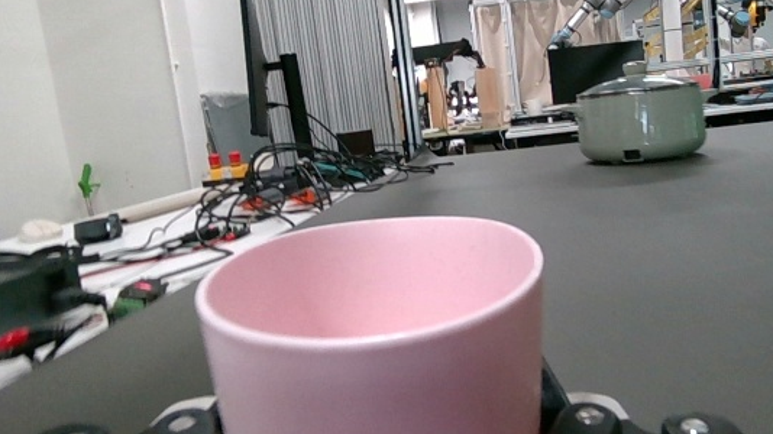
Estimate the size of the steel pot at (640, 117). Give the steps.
Real span ≈ 22.6 cm
Edges: (578, 118), (700, 104)
Apparent span = sqrt((700 - 578)^2 + (118 - 104)^2) = 123 px
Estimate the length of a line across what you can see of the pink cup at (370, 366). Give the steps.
Real span ≈ 5.9 cm
Edges: (210, 366), (540, 366)
Apparent span = 540 - 210 = 330 px
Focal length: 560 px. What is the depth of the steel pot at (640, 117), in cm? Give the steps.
Distance = focal length * real span / apparent span = 560 * 22.6 / 123 = 102.9 cm
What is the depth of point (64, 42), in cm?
256.8
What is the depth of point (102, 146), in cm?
260.1
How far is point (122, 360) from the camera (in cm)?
39.5
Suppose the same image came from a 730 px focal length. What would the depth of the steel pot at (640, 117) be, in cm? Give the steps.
Distance = focal length * real span / apparent span = 730 * 22.6 / 123 = 134.1 cm
